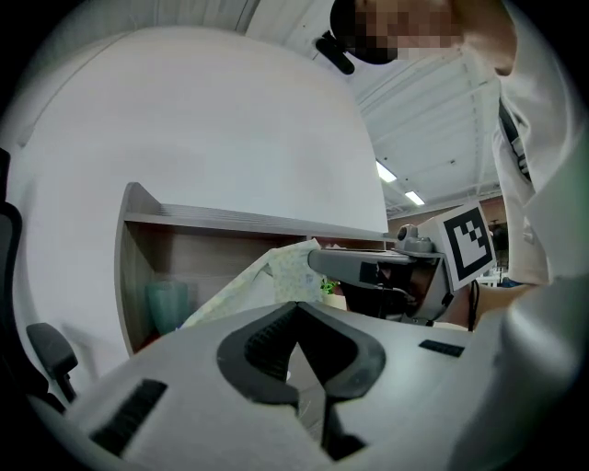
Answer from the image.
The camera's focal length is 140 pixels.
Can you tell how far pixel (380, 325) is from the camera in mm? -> about 63 mm
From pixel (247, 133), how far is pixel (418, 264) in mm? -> about 501 mm
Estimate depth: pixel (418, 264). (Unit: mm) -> about 90 mm
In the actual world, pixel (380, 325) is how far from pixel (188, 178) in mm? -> about 420 mm
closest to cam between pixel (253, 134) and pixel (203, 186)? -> pixel (203, 186)
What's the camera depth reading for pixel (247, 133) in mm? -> about 364 mm
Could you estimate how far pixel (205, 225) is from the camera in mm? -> about 180 mm
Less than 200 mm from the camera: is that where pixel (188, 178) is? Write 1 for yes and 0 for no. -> 0
